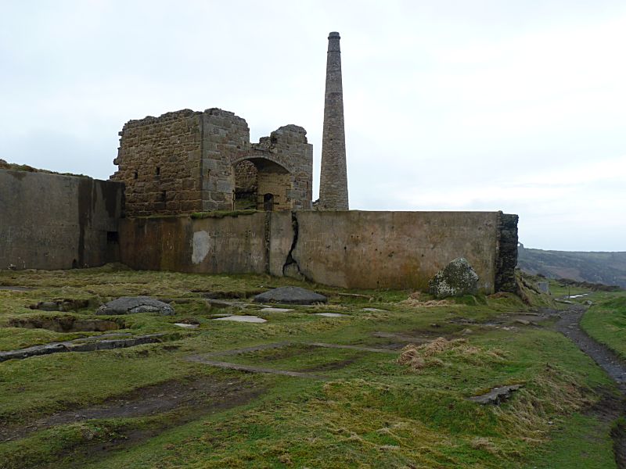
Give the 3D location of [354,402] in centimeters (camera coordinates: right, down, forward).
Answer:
(29, 118, 413)

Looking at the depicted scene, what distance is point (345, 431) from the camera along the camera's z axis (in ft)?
11.6

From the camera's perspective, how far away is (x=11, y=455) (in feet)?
10.1

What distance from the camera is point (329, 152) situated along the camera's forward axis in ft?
111

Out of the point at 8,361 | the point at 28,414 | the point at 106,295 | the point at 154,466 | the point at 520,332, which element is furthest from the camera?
the point at 106,295

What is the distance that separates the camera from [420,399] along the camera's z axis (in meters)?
4.19

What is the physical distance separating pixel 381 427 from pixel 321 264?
9.78m

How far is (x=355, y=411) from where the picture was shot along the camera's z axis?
397 centimetres

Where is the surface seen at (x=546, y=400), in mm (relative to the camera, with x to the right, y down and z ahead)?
(1770, 1260, 4457)

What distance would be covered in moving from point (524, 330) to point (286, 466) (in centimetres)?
614

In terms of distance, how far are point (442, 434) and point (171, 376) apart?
2251 millimetres

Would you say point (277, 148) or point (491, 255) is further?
point (277, 148)

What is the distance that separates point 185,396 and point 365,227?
899cm

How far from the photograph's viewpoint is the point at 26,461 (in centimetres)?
303

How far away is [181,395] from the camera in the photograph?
4336 millimetres

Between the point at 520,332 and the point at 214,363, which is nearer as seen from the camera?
the point at 214,363

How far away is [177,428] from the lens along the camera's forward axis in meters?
3.60

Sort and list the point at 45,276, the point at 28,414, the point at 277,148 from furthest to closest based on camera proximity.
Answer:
1. the point at 277,148
2. the point at 45,276
3. the point at 28,414

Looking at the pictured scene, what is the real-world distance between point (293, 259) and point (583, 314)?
632 centimetres

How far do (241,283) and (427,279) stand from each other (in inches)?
163

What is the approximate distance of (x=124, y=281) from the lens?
1366 centimetres

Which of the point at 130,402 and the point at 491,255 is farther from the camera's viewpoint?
the point at 491,255

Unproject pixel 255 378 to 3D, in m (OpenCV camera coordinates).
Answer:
(-0.47, 1.18, 4.80)
